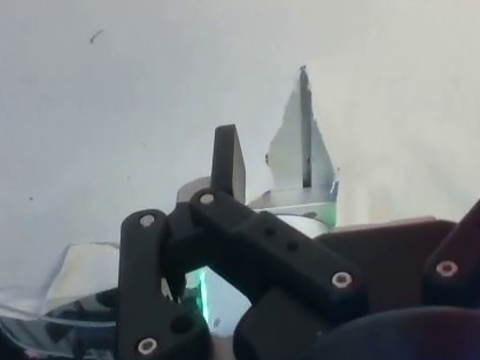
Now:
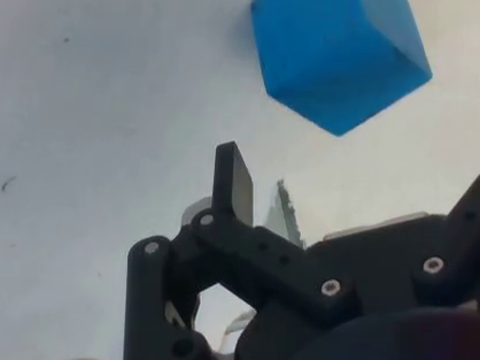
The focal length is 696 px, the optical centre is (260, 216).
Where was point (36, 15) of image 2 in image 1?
out of view
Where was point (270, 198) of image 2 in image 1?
[293, 82]
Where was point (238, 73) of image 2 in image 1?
out of view
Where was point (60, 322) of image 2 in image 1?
[101, 195]
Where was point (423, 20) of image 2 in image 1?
out of view
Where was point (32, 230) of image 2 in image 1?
[102, 88]
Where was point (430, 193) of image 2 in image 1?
[419, 96]
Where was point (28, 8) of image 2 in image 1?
out of view
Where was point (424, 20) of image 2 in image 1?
out of view
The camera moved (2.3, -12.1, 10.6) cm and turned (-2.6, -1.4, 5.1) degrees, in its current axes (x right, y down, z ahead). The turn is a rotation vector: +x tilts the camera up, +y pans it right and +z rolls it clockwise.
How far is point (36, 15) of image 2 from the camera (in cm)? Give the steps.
Match in image 1: out of view, so can't triangulate
Depth ≈ 28.9 cm
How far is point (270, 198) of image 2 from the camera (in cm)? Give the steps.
Match in image 1: (293, 82)
Lens distortion: small
Corrected for the turn = (293, 82) rotated by (2.6, 1.4, -5.1) degrees = (297, 46)
Parallax in y = 46 - 198 = -152 px
Pixels from centre = 46 - 216 = -170 px
Depth = (focal length * move down - pixels from centre * move ahead) / parallax = (696 * (-12.1) - (-170) * 10.6) / (-152) = (-8421.6 - (-1802)) / (-152) = -6619.6 / (-152) = 43.6 cm
